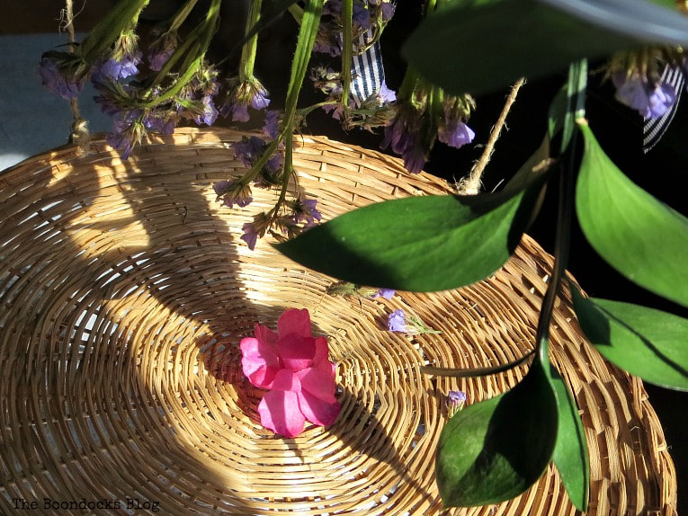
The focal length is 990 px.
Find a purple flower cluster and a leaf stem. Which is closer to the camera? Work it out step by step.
Purple flower cluster: pixel (427, 128), depth: about 35.9 cm
Leaf stem: pixel (562, 211), depth: about 31.5 cm
Comparison: 31.5 < 35.9
Closer: leaf stem
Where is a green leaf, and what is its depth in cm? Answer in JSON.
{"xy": [419, 241], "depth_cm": 31.4}
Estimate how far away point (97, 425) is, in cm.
51.5
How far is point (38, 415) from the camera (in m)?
0.486
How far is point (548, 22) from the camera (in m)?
0.246
